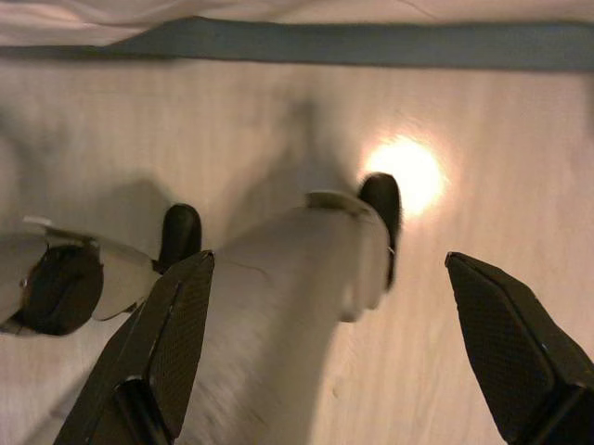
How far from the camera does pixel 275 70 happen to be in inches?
23.60

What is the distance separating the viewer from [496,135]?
56.0 centimetres

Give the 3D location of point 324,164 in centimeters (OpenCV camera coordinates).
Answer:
(4.4, -8.5, 60.3)

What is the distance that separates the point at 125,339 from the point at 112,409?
1.4cm

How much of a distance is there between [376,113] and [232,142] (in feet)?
0.776

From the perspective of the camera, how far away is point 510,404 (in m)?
0.079

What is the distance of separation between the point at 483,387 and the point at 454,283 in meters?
0.030

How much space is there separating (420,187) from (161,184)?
437 mm

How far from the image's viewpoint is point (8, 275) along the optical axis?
0.985 ft

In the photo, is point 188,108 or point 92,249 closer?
point 92,249

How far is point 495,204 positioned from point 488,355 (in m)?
0.551

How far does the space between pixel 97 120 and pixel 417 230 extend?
580 mm

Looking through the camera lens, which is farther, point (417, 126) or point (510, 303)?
point (417, 126)

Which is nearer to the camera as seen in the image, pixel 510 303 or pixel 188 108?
pixel 510 303

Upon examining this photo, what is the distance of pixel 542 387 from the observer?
0.069 metres

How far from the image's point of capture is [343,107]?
0.589 m

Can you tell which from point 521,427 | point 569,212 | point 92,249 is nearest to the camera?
point 521,427

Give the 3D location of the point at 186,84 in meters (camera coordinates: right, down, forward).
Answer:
(-0.184, -0.221, 0.622)

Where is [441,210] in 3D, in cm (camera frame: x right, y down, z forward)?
(22.7, -1.0, 58.6)

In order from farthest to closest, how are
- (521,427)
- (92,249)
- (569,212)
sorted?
(569,212), (92,249), (521,427)

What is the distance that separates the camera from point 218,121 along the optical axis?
62.0 cm

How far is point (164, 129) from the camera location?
634mm

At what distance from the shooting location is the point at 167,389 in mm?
74
